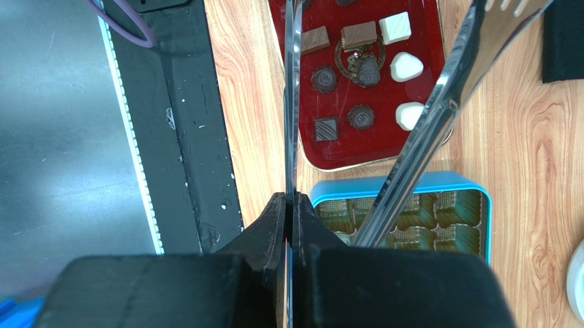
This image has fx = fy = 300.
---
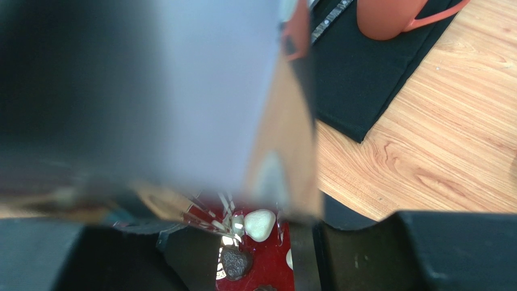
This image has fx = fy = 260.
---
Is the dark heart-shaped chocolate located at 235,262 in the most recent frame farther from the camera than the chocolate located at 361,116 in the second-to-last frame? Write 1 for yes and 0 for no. 0
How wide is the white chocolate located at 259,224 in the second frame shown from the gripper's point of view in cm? 3.0 centimeters.
